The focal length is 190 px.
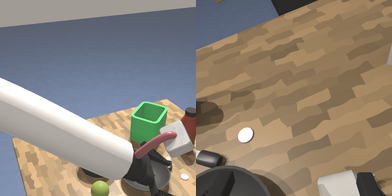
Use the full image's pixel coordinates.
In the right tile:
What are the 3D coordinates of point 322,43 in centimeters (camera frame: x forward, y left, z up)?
(29.2, -4.4, 8.5)

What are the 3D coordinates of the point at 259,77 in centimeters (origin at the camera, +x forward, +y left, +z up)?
(28.4, 5.2, 3.0)

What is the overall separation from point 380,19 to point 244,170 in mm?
287

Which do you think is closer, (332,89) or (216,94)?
(332,89)

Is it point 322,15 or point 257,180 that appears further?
point 322,15

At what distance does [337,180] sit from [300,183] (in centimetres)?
4.6

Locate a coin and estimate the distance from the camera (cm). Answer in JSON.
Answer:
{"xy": [245, 135], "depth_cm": 23.5}

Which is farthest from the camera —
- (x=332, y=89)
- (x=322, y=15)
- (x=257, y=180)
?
(x=322, y=15)

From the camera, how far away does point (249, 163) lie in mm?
217

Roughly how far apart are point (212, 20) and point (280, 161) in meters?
1.757

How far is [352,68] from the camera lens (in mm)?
254

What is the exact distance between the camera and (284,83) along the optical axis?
0.875ft

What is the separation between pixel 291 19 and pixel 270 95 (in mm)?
162

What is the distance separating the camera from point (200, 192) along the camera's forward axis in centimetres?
20.0

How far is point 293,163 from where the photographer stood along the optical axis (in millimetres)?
205

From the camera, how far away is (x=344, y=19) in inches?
12.18

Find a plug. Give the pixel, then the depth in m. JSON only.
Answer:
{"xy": [339, 184], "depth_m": 0.160}

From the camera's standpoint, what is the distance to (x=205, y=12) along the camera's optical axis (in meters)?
1.751

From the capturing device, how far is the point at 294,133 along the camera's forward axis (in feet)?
0.733
